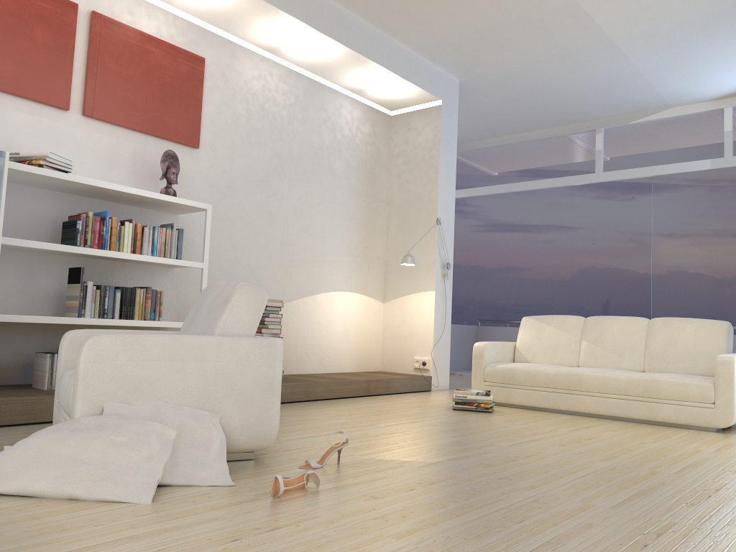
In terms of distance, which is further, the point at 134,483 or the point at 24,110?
the point at 24,110

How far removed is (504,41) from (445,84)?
0.96m

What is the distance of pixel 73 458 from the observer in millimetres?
2311

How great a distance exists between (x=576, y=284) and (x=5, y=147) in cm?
1144

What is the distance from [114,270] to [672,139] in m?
7.73

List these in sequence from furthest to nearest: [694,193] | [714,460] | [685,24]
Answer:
[694,193] → [685,24] → [714,460]

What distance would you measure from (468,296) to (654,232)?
5.59 metres

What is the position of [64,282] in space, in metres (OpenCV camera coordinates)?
(-2.17, 0.05, 4.56)

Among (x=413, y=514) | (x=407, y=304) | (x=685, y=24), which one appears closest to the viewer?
(x=413, y=514)

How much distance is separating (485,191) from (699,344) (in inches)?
190

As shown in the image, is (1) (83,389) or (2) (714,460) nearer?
(1) (83,389)

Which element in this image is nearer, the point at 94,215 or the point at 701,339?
the point at 94,215

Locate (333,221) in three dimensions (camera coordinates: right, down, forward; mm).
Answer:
(-363, -577, 6775)

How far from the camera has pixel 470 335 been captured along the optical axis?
34.7 feet

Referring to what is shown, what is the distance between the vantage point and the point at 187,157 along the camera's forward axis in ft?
17.6

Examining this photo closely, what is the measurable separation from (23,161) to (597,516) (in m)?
3.91

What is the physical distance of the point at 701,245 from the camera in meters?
7.70

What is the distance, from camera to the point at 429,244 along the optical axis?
7068mm

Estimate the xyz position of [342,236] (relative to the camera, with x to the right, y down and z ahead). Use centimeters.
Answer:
(-28, -42, 688)

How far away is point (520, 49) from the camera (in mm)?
6571

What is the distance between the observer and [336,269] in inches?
267

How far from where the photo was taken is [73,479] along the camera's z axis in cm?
225

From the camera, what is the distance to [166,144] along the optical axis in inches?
206
